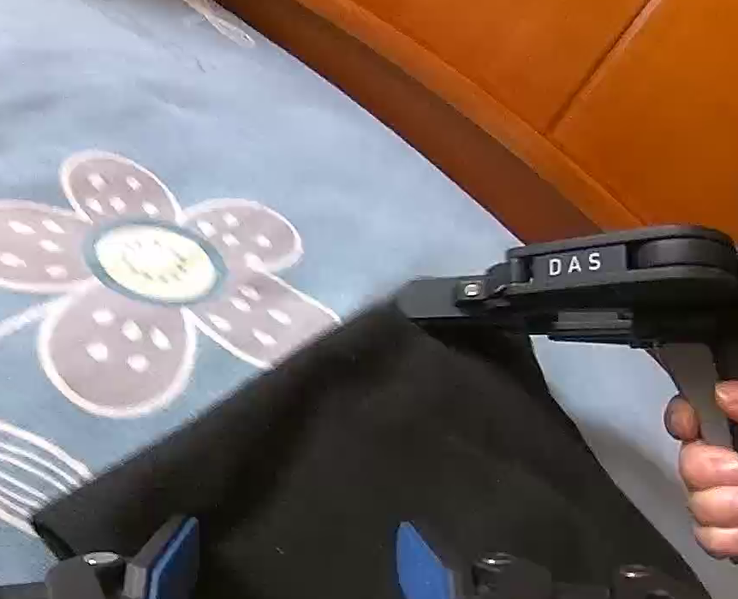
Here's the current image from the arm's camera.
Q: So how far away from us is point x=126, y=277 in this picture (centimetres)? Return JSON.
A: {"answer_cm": 21.3}
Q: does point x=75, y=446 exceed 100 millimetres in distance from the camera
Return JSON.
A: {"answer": true}
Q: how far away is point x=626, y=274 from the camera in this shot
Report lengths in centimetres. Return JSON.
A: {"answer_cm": 18.0}
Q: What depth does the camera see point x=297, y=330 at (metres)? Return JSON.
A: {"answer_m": 0.242}
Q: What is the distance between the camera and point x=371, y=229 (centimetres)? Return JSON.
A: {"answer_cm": 33.2}
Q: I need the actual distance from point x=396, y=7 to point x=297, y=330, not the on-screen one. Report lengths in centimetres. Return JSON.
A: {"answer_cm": 32.3}
